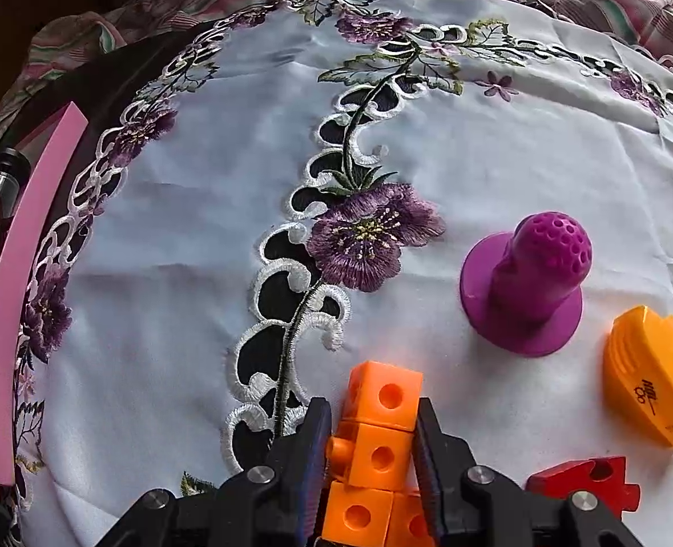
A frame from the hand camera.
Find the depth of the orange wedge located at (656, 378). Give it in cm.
Maybe 8.6 cm.
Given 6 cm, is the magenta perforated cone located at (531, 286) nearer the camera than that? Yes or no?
No.
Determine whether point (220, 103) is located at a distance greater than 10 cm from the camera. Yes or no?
Yes.
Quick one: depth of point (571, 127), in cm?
It's 17.5 cm away.
